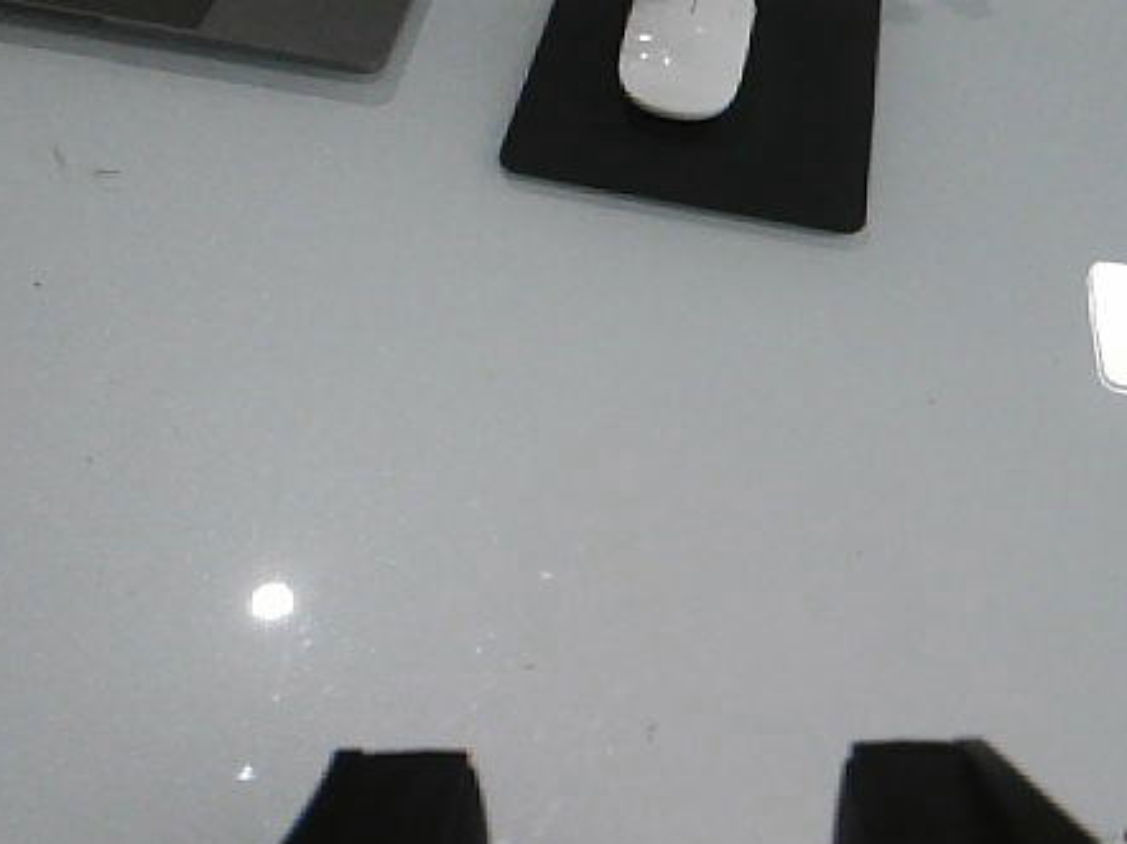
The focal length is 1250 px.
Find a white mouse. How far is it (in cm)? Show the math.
Position in the image: (687, 31)
Opposite edges: (625, 35), (742, 61)
Apparent span = √((742 − 625)² + (61 − 35)²) = 120 px
Real span ≈ 5.6 cm
Distance from the camera = focal length × real span ÷ apparent span = 1250 × 5.6 ÷ 120 = 58.3 cm
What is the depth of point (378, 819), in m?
0.101
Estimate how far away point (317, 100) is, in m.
0.566
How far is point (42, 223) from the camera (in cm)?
50.2
